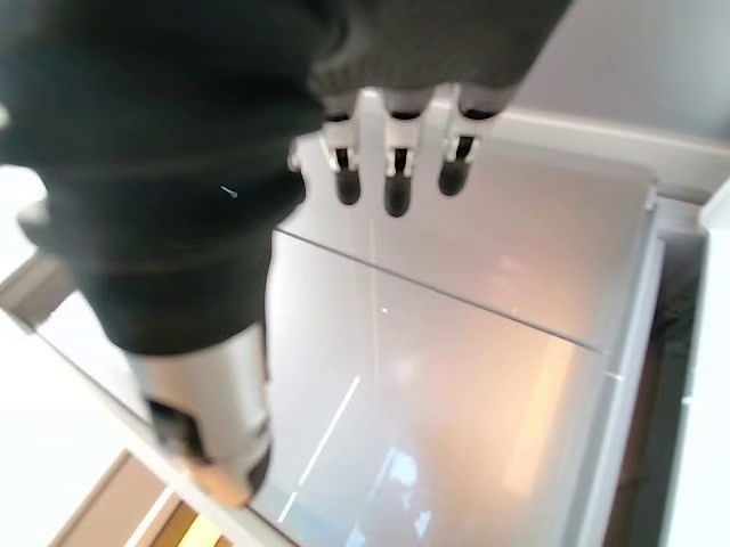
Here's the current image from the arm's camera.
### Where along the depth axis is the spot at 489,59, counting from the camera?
7.5 centimeters.

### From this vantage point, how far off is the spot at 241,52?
4.9 centimeters.

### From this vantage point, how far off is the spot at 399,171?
17.7 centimeters.

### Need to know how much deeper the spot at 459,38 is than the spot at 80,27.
2.7 centimeters.

